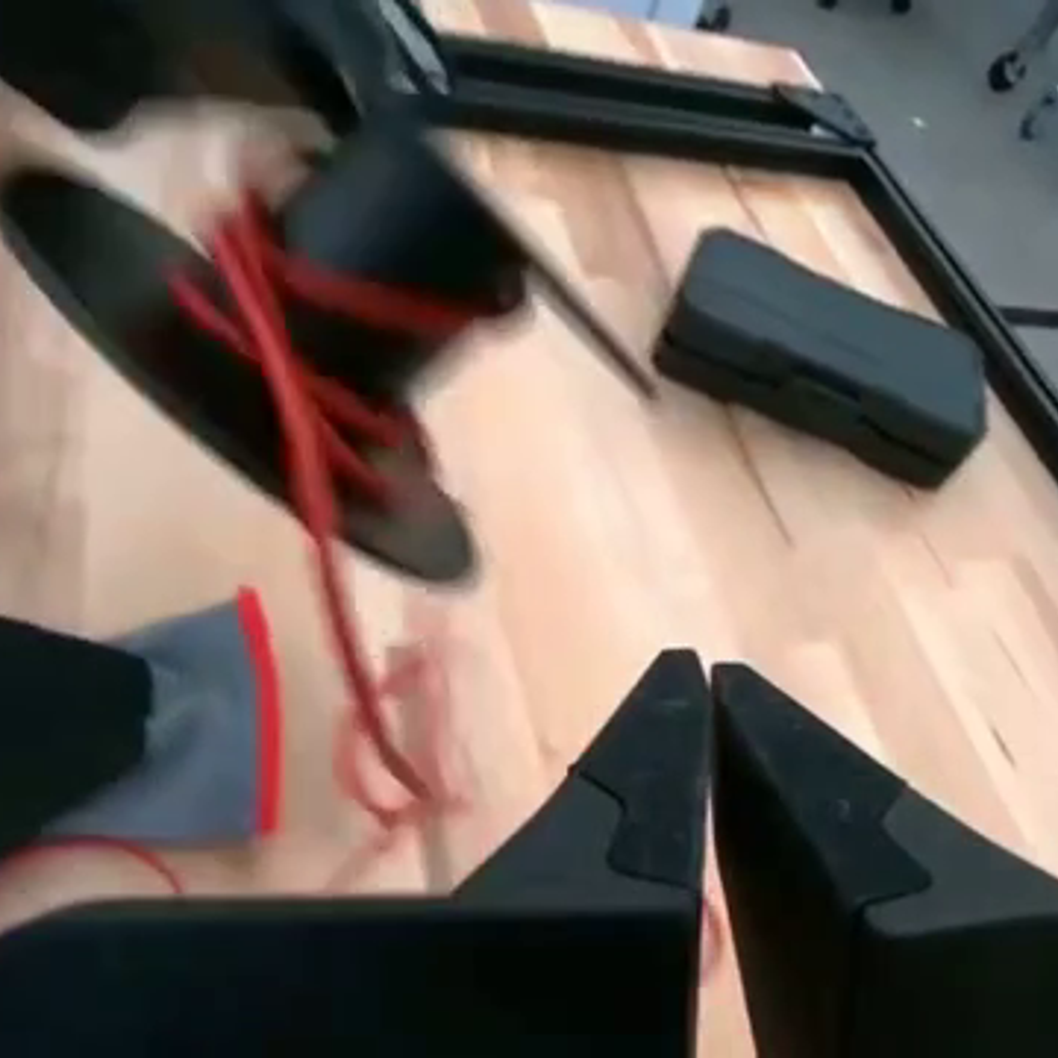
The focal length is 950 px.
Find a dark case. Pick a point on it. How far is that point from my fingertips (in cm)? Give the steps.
Where the fingertips would meet: at (711, 696), depth ≈ 10.9 cm
Dark case: at (818, 351), depth ≈ 43.6 cm
Ahead = object depth − fingertip depth = 43.6 − 10.9 = 32.7 cm
Right of the fingertips ≈ 8.1 cm
Down from the fingertips ≈ -10.2 cm
Distance = √(ahead² + right² + down²) = √(32.7² + 8.1² + (-10.2)²) = 35.2 cm
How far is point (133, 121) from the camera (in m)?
0.155
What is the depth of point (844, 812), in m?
0.070
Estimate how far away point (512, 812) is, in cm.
29.7
